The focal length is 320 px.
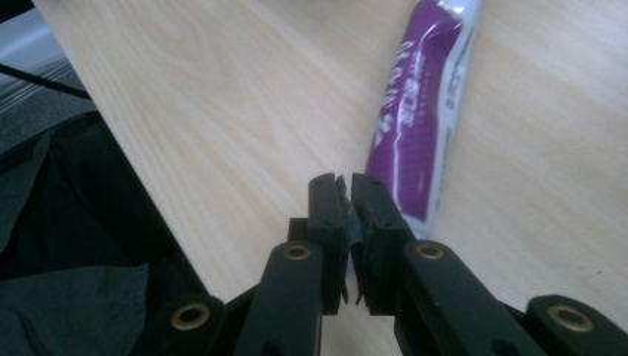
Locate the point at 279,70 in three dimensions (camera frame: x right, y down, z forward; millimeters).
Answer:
(-19, -60, 181)

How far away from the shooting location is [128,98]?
18.5 centimetres

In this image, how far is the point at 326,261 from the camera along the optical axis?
7.5 cm

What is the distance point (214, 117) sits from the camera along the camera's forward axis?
17.3 centimetres

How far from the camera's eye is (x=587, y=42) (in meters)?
0.17

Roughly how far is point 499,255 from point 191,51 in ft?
0.64

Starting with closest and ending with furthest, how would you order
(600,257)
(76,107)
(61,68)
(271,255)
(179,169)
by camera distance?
(271,255) → (600,257) → (179,169) → (76,107) → (61,68)

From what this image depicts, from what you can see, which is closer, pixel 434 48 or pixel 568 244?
pixel 568 244

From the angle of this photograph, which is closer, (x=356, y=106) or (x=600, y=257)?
(x=600, y=257)

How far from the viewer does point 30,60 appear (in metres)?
1.08

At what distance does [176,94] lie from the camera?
183 millimetres

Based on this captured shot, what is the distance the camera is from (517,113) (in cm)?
15.4

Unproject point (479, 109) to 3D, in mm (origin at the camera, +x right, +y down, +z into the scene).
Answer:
(81, -34, 157)

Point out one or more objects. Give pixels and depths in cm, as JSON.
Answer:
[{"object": "toothpaste tube", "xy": [421, 126], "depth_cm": 13.5}]

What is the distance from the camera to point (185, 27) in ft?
0.68

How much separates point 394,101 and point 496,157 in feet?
0.18

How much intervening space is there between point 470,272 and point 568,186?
0.11 metres

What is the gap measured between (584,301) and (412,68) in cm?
11.3
